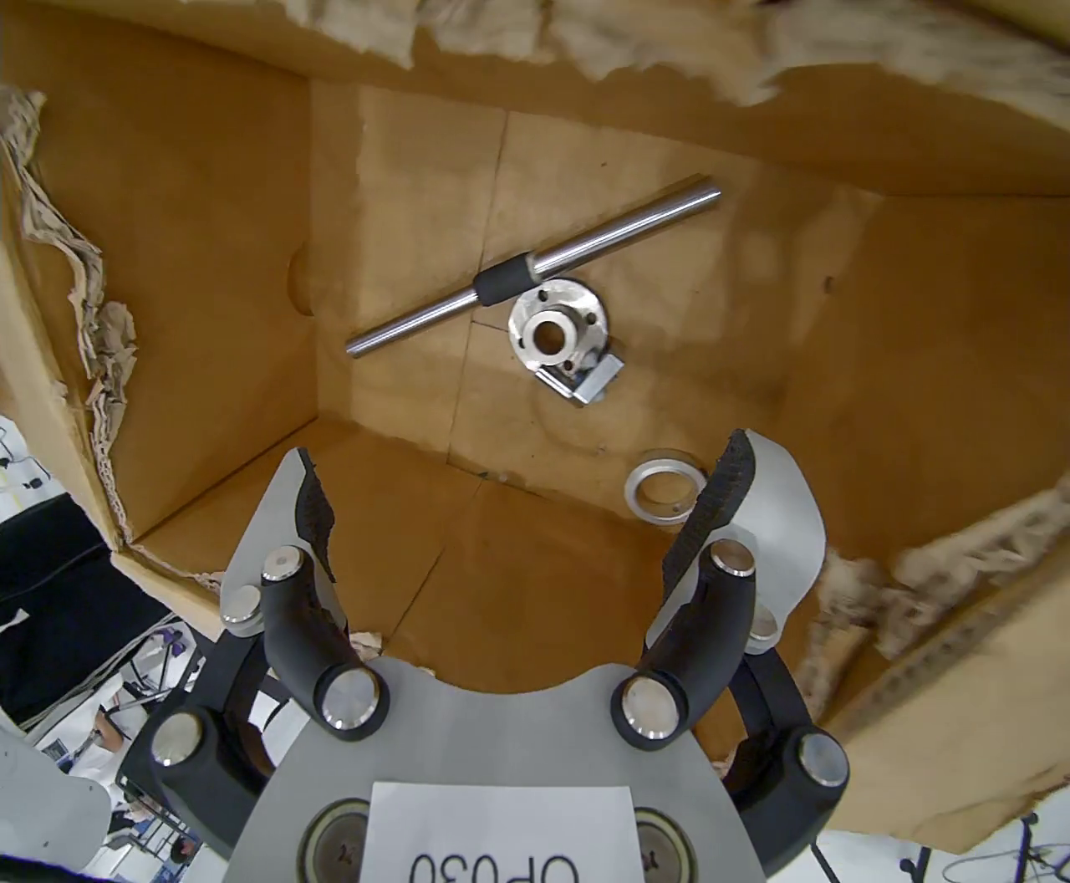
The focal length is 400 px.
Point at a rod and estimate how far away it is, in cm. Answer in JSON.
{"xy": [518, 274], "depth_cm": 21.7}
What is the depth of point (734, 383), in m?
0.223
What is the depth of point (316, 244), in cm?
25.9
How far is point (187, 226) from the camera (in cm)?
18.3
